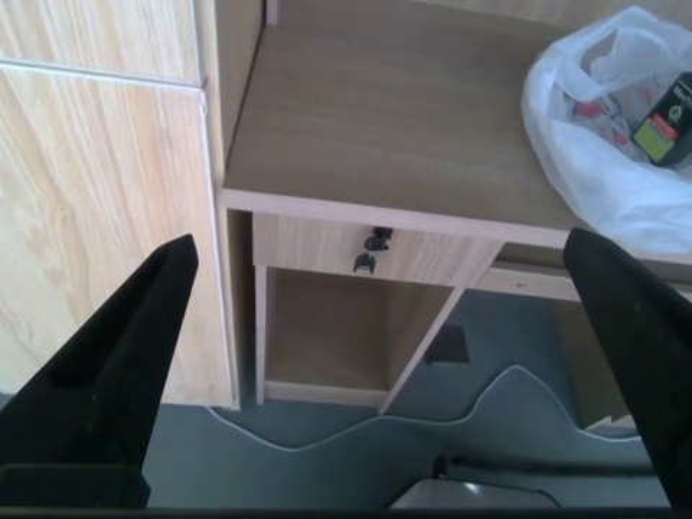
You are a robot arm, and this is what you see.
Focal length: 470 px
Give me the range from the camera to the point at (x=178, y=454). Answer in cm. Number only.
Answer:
94.6
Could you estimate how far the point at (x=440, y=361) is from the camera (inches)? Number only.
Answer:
44.1
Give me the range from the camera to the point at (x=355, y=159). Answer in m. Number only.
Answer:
0.496
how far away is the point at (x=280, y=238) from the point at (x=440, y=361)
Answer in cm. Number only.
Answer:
72.7
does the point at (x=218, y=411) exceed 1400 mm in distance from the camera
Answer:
Nope.
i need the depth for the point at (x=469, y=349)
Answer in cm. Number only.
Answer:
115.5
